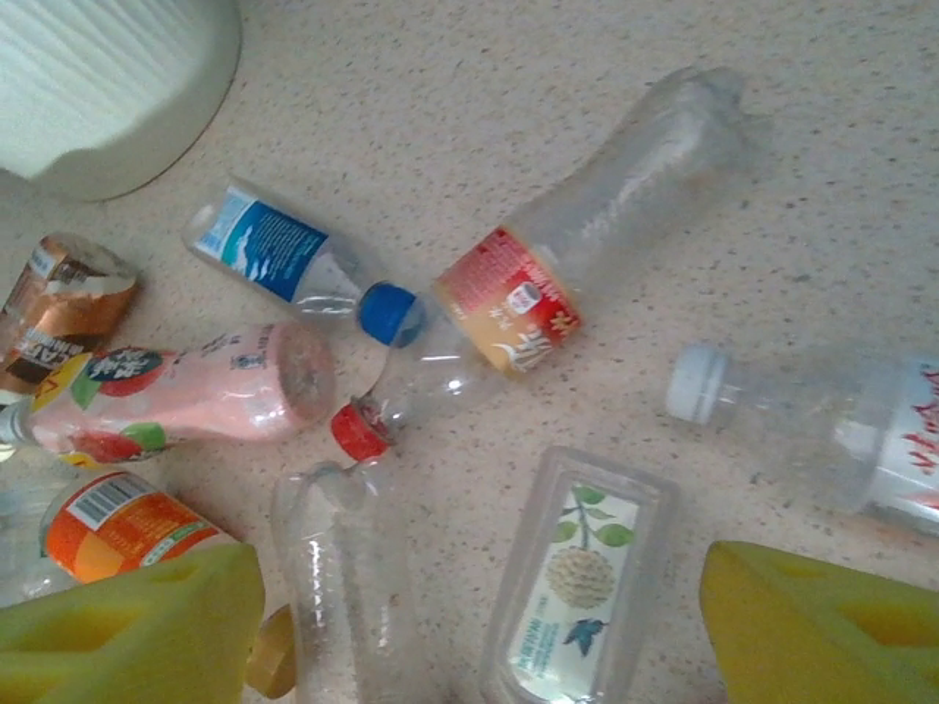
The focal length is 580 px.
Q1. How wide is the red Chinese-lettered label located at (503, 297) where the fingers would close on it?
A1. 4.5 cm

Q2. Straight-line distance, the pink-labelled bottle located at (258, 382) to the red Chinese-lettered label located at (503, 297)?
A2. 13.1 cm

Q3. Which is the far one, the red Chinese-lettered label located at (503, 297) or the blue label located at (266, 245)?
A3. the blue label

